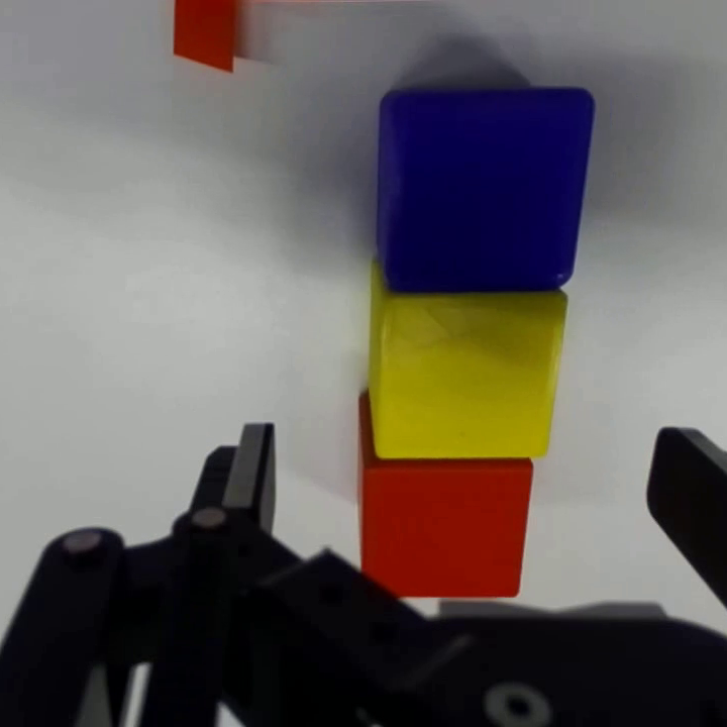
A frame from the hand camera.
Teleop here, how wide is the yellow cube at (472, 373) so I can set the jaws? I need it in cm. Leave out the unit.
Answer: 5.2
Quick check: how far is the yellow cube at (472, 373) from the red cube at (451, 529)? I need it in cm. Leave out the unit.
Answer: 5.2
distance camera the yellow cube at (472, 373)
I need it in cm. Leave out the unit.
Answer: 19.0
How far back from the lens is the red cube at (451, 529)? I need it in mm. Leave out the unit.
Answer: 209
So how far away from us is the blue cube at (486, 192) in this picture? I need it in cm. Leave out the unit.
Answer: 17.1
